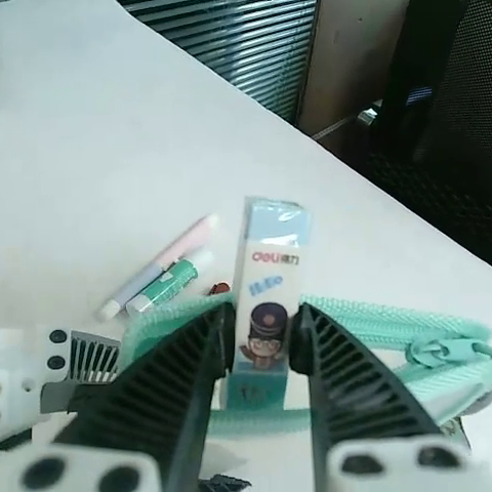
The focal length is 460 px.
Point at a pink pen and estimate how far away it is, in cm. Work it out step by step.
Position in the image: (198, 235)
Edge pixels: (97, 318), (218, 218)
Span in the image = √((218 - 97)² + (318 - 218)²) = 157 px
Real span ≈ 13.8 cm
Distance from the camera = focal length × real span / span in the image = 460 × 13.8 / 157 = 40.4 cm
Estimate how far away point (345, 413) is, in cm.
9.2
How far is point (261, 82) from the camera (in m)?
1.158
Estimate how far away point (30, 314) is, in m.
0.331
